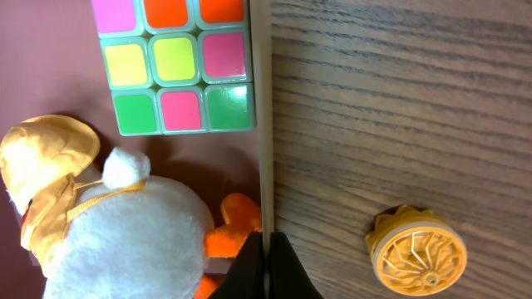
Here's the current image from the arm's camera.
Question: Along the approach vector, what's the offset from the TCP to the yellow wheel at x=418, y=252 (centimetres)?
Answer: 4.3 cm.

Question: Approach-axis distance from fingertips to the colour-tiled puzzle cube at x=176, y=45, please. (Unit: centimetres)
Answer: 3.7 cm.

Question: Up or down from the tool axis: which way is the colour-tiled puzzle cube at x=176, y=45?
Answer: Up.

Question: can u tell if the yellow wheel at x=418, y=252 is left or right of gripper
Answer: Right.

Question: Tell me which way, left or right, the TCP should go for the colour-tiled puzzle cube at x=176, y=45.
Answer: Left.

